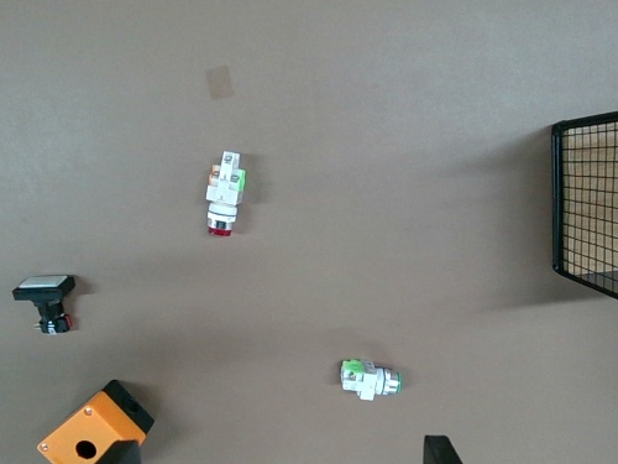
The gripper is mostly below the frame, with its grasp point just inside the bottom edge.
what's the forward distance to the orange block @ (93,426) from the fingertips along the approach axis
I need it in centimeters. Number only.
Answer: 31.4
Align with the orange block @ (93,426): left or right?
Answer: left
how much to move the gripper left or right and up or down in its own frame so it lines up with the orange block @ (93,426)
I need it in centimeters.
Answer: left 21.8 / down 12.9
